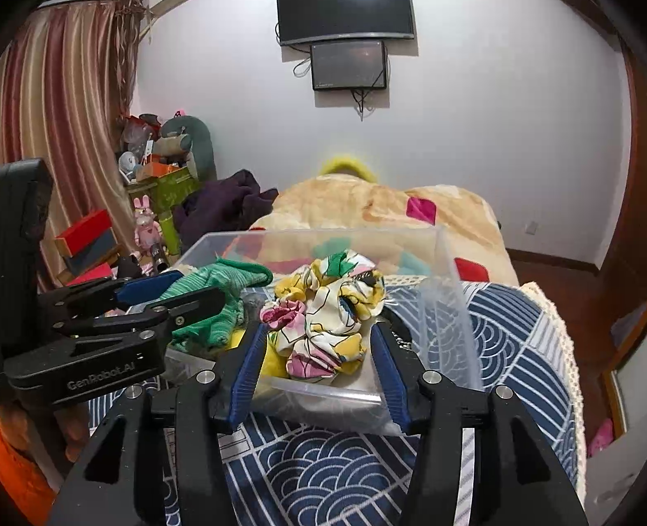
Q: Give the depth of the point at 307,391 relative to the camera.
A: 11.0 centimetres
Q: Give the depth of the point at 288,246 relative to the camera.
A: 26.0 centimetres
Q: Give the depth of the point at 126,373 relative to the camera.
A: 7.2 centimetres
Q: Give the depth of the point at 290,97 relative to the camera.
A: 125.4 centimetres
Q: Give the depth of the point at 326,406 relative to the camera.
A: 12.6 centimetres
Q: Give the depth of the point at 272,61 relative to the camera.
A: 113.5 centimetres
